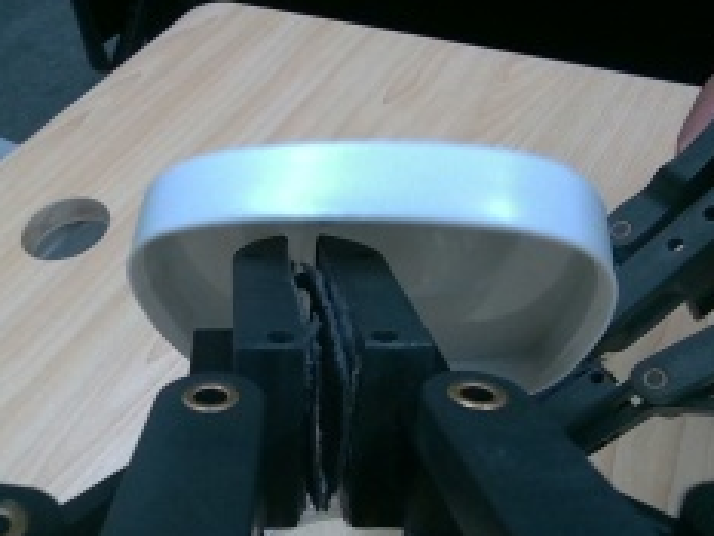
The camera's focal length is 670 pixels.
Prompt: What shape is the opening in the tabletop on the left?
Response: Round

Prompt: What depth would a depth sensor at the camera report for point (681, 289)?
Response: 18.3cm.

Prompt: Less than 80cm between the lens and point (586, 78)?
Response: Yes.

Prompt: Find the distance between the spot located at (372, 212) and the camera.
Response: 10.2cm.

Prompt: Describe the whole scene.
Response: A black gripper with its jaws nearly closed is in front of a shallow, glossy white dish tilted on its side. Behind it is a light wood-grain tabletop with a hole in it, and parts of another black mechanical arm are on the right.

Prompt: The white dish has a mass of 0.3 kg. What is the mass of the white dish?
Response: The white dish has a mass of 0.3 kg.

Prompt: Determine whether point (121, 81) is positioned at a distance of less than 20cm from the camera.
Response: No.

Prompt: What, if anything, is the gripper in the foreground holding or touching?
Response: Apparently a shallow white dish

